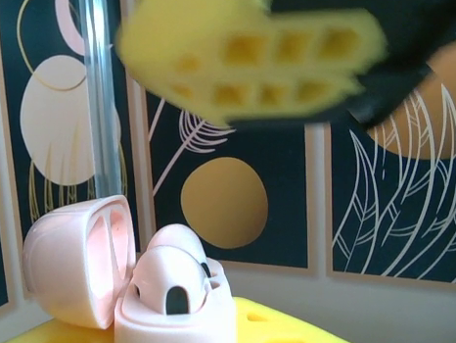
Quick one: depth of the small pink plastic earbud at pixel 171,283, in cm? Round it. Its depth is about 6 centimeters.
